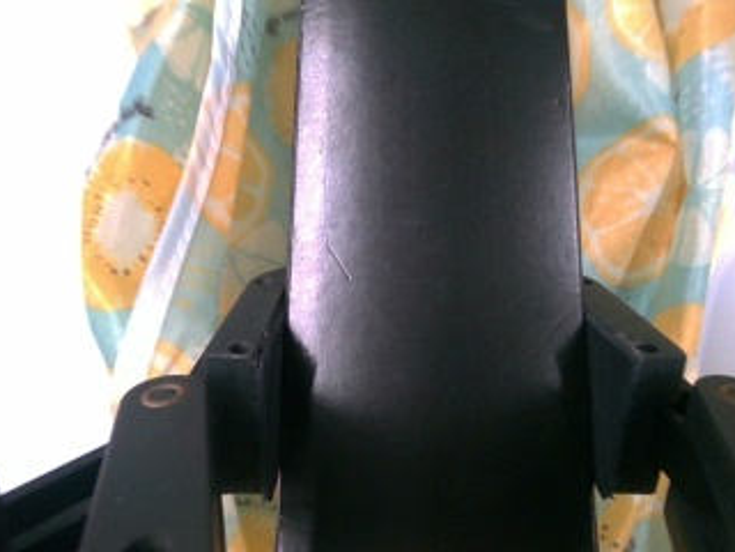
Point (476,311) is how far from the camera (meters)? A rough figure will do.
Close to 0.08 meters.
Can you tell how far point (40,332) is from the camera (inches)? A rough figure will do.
9 inches from the camera.
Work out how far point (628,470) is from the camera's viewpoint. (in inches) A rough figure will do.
Roughly 3 inches from the viewpoint.
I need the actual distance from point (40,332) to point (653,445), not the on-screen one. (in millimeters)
That's roughly 248 millimeters.
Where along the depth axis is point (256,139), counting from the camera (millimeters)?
About 159 millimeters from the camera.
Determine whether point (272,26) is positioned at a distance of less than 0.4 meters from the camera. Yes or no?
Yes.
